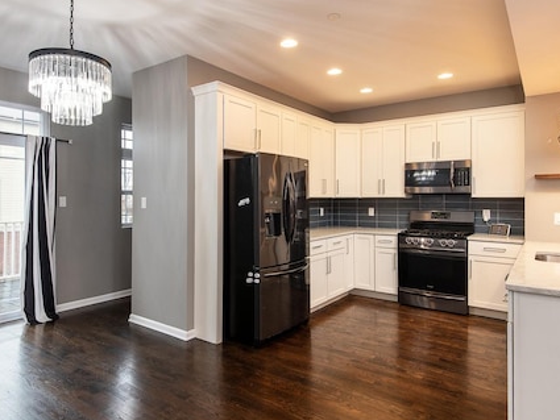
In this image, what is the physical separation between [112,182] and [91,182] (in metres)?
0.29

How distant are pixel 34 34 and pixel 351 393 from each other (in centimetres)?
371

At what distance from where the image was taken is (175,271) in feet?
12.2

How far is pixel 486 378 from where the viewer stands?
303 cm

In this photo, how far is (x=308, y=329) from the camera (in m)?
4.02

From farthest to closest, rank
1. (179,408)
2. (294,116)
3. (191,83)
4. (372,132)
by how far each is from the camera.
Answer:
(372,132) > (294,116) > (191,83) > (179,408)

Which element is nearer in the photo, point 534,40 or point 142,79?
point 534,40

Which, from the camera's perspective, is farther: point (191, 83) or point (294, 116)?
point (294, 116)

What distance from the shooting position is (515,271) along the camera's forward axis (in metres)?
2.39

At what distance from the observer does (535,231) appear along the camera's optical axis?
4194 millimetres

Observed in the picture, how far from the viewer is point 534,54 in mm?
2870

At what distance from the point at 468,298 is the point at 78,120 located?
4348mm

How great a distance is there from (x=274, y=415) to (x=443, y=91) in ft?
14.0

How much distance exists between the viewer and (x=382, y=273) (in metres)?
5.13

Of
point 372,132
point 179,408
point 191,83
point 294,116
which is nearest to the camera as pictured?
point 179,408

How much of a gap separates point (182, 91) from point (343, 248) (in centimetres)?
282

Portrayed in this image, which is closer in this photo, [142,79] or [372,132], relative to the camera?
[142,79]

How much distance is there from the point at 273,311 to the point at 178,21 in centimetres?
260

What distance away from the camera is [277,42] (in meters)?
3.34

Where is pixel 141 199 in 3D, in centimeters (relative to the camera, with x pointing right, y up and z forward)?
(-147, 11, 402)

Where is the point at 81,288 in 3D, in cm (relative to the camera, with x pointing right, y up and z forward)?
(-242, -96, 460)

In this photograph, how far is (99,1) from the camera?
2.57 meters

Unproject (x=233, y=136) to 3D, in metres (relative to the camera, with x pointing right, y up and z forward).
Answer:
(-0.45, 0.71, 3.67)
